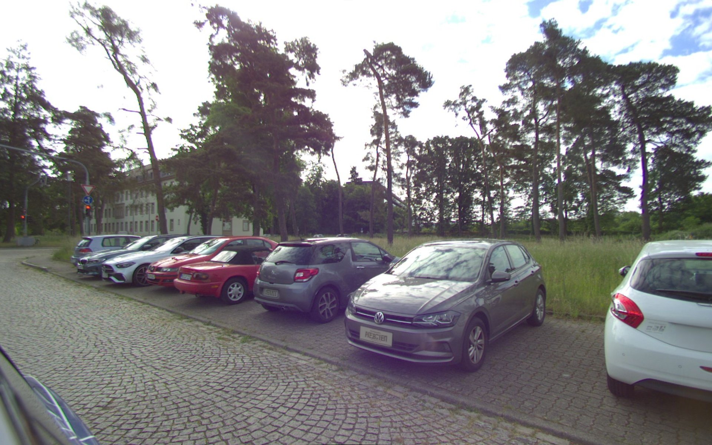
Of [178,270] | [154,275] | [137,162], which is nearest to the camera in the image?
[178,270]

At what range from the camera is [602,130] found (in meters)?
38.4

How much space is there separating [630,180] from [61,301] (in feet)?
148

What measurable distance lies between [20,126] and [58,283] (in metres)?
44.2

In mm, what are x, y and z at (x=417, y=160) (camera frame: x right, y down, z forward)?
(10383, -9164, 57232)

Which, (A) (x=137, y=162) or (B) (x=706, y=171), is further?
(B) (x=706, y=171)

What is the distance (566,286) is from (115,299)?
1018 centimetres

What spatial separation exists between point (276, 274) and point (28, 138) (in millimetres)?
51942

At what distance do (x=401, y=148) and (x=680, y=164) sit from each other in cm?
3387

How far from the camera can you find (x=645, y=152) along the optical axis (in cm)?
3761

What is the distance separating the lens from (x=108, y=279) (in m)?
10.9

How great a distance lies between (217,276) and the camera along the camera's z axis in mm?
7831

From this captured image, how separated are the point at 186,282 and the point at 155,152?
99.5ft

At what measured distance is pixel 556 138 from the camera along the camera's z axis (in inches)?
1346

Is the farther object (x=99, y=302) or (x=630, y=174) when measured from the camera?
(x=630, y=174)

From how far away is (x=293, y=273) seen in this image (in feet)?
20.8

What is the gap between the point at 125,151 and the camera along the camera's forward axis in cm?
3227

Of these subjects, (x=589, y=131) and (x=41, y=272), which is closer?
(x=41, y=272)

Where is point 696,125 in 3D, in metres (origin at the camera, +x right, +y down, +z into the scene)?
(31.06, -8.39, 33.25)

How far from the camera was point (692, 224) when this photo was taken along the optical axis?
67661 millimetres

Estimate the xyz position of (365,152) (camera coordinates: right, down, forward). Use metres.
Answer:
(2.64, -11.64, 64.48)

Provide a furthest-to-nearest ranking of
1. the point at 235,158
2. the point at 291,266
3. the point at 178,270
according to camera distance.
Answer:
the point at 235,158 → the point at 178,270 → the point at 291,266

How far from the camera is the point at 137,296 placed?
31.3 feet
